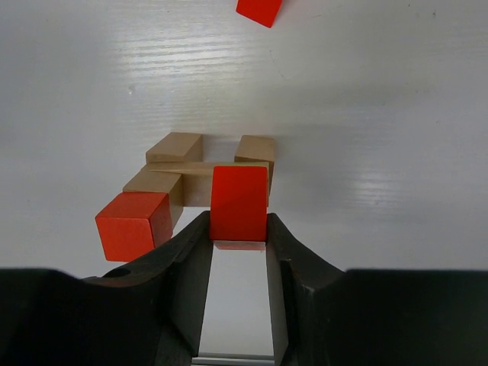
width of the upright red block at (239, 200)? About 2.5 centimeters
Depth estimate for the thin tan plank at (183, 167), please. About 17.3 centimeters
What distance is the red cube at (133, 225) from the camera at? About 12.9 centimeters
